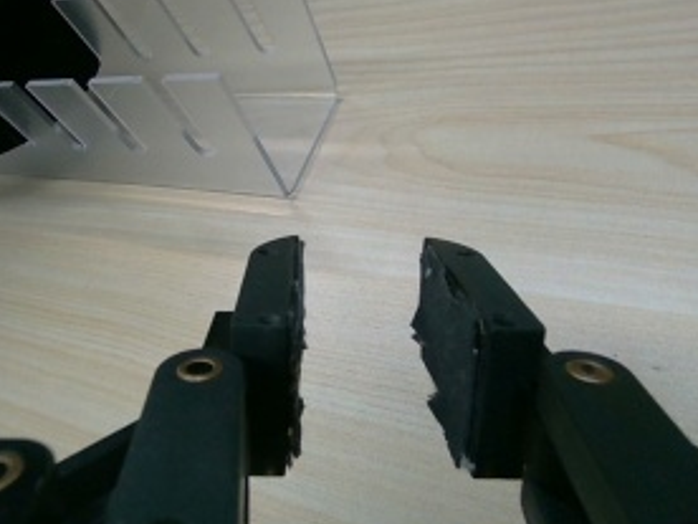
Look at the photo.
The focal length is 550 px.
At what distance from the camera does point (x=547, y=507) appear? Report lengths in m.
Roughly 0.071 m.
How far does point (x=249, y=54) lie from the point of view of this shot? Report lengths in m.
Roughly 0.268 m.
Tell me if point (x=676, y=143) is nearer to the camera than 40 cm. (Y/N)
Y.
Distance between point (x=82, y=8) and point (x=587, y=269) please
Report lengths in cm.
Roughly 26.9 cm.
